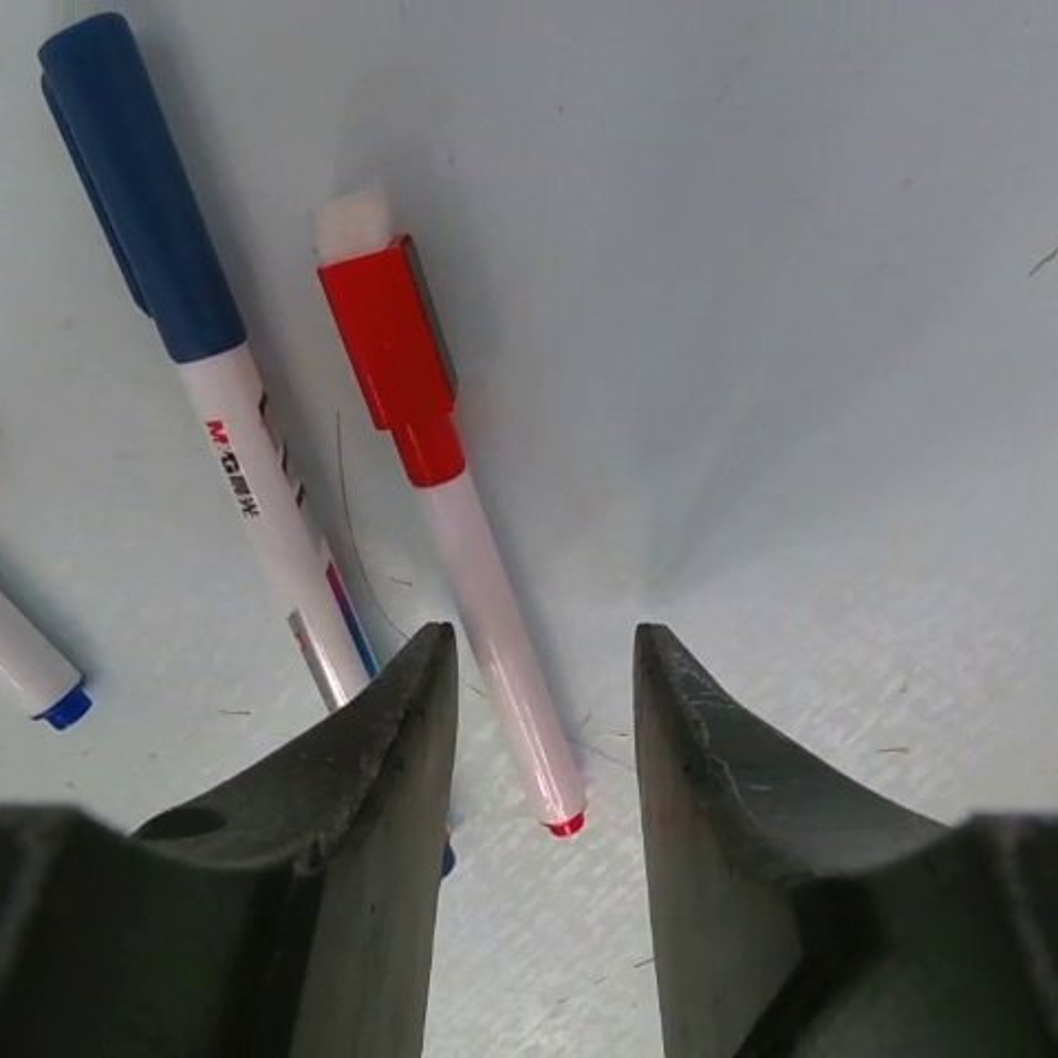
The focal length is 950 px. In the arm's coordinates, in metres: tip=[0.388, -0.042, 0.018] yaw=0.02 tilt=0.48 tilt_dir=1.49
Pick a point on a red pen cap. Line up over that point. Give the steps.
Red pen cap: pixel (380, 309)
Spot straight below the gripper: (542, 612)
Gap right in the image ~ -0.021 m
Gap up in the image ~ 0.052 m
Image right, in the arm's axes = (cos(yaw), sin(yaw)) = (cos(0.02), sin(0.02)) = (1.000, 0.020)
Image up, in the arm's axes = (-sin(yaw), cos(yaw)) = (-0.020, 1.000)
Move = gap right * image right + gap up * image up = -0.021 * (1.000, 0.020) + 0.052 * (-0.020, 1.000) = (-0.022, 0.052) m
Goal = tip + move = (0.388, -0.042) + (-0.022, 0.052) = (0.366, 0.010) m
Length of the move = sqrt((-0.022)**2 + 0.052**2) = 0.056 m
Lined up already (within 0.02 m)? 0.056 >= 0.02, so no
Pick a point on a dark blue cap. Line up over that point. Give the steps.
Dark blue cap: pixel (95, 82)
Spot straight below the gripper: (542, 612)
Gap right in the image ~ -0.054 m
Gap up in the image ~ 0.080 m
Image right, in the arm's axes = (cos(yaw), sin(yaw)) = (cos(0.02), sin(0.02)) = (1.000, 0.020)
Image up, in the arm's axes = (-sin(yaw), cos(yaw)) = (-0.020, 1.000)
Move = gap right * image right + gap up * image up = -0.054 * (1.000, 0.020) + 0.080 * (-0.020, 1.000) = (-0.056, 0.079) m
Goal = tip + move = (0.388, -0.042) + (-0.056, 0.079) = (0.332, 0.037) m
Length of the move = sqrt((-0.056)**2 + 0.079**2) = 0.097 m
Lined up already (within 0.02 m)? 0.097 >= 0.02, so no
